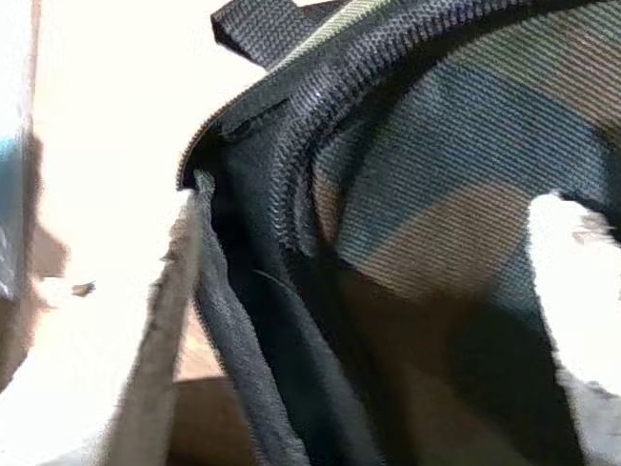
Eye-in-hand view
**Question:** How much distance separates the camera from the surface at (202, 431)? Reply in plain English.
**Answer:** The distance between the lens and the surface at (202, 431) is 0.435 m.

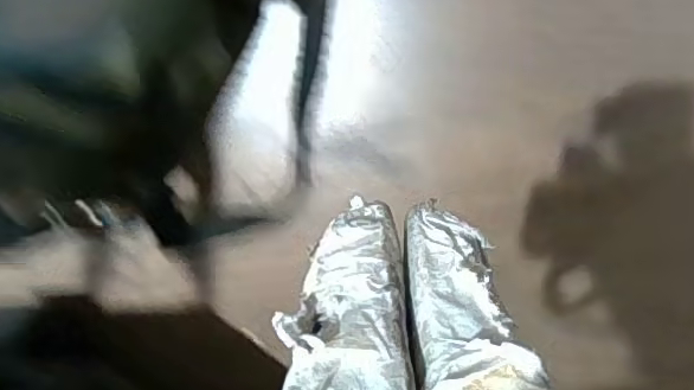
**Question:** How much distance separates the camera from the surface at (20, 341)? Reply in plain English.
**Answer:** The distance between the lens and the surface at (20, 341) is 0.543 m.

